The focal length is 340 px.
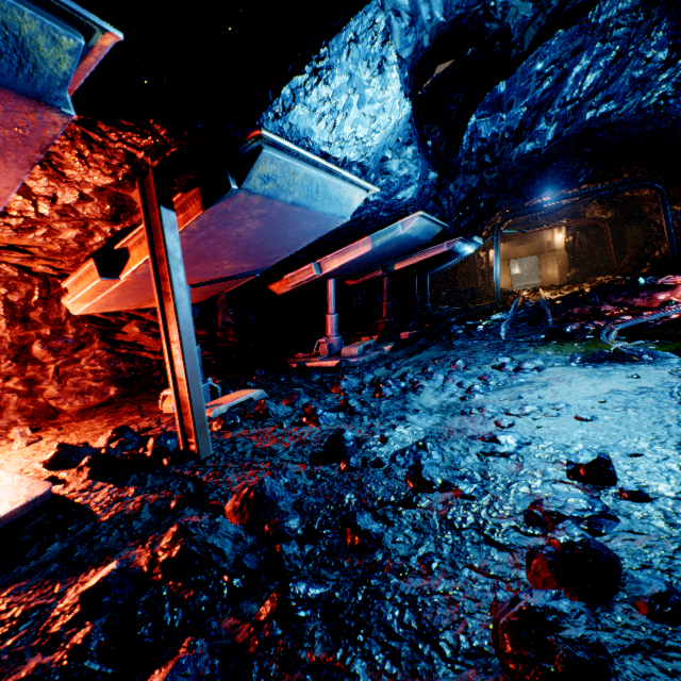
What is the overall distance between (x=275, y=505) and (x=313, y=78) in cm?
255

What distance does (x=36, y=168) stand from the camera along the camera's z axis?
211cm

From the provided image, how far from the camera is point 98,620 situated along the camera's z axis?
131 centimetres

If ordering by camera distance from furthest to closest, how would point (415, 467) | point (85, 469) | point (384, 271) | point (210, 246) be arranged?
point (384, 271)
point (210, 246)
point (85, 469)
point (415, 467)

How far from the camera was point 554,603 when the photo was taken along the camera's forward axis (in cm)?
105

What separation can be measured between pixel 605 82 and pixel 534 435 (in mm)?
5666

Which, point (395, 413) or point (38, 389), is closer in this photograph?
point (395, 413)

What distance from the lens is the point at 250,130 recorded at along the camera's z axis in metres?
2.17

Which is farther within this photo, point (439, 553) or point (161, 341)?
point (161, 341)

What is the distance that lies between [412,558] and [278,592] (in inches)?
22.2

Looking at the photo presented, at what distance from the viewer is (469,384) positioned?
156 inches

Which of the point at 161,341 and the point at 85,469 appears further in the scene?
the point at 161,341

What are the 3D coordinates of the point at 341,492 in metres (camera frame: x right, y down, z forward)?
(0.00, 0.87, 1.95)

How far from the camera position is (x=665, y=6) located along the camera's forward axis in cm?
430

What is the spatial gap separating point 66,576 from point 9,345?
4.15 metres

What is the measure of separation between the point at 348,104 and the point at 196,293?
286 cm

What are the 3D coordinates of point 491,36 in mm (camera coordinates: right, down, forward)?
(2283, -4607, 5164)

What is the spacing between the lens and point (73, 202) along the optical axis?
7.95 ft

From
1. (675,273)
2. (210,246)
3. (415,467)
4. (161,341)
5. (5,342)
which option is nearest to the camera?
(415,467)

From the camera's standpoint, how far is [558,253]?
22422 mm

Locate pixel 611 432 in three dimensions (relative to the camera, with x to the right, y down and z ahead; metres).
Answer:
(1.73, 0.59, 2.18)

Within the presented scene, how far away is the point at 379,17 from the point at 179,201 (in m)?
1.75

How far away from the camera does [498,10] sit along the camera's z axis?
4367mm
